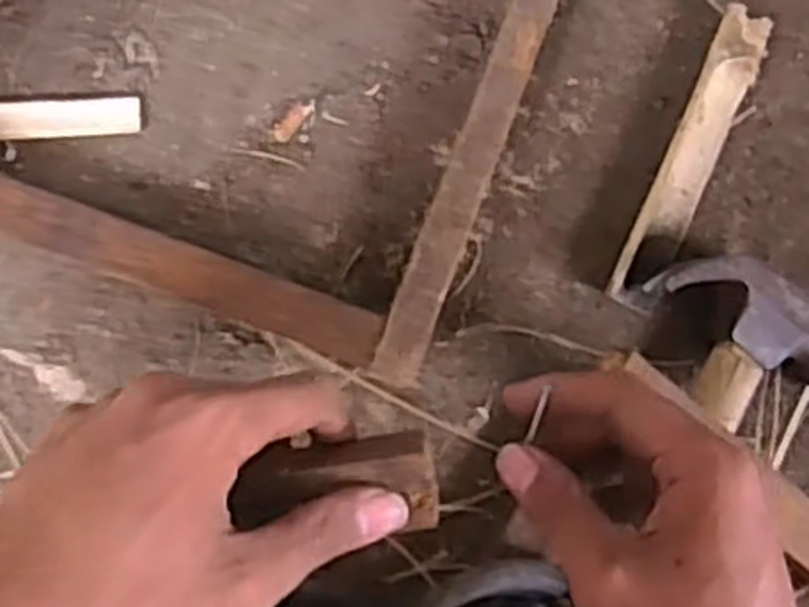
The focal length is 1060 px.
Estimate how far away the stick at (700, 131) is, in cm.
58.7
